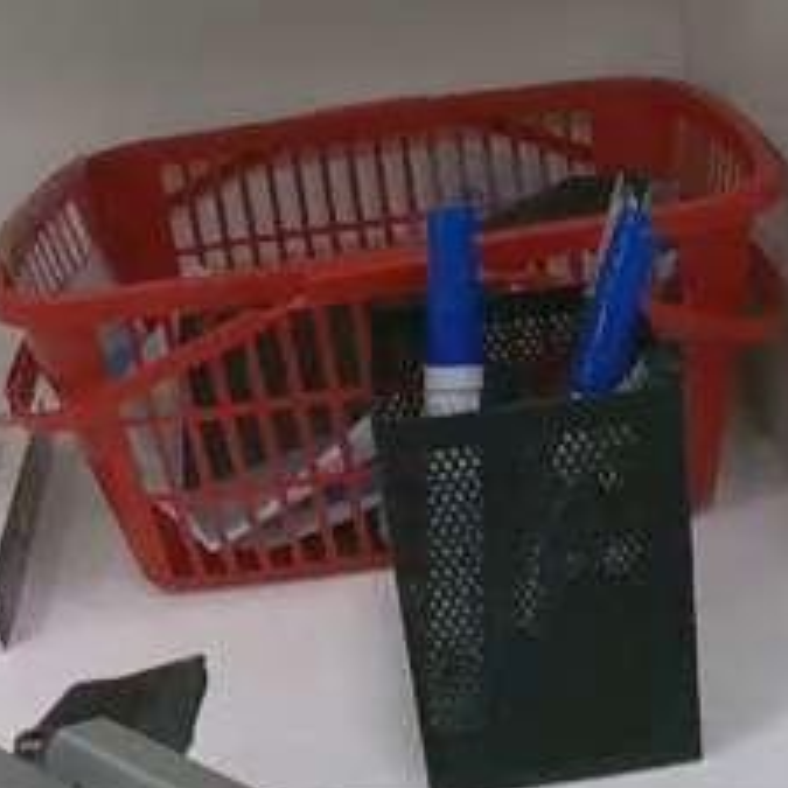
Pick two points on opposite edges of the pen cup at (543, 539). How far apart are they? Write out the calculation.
Real size ~ 12.9 cm
Endpoints: (516, 294), (570, 778)
Apparent size = sqrt((570 - 516)**2 + (778 - 294)**2) = 487 px
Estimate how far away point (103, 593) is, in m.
0.464
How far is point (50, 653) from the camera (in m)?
0.435
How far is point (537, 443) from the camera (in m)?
0.313
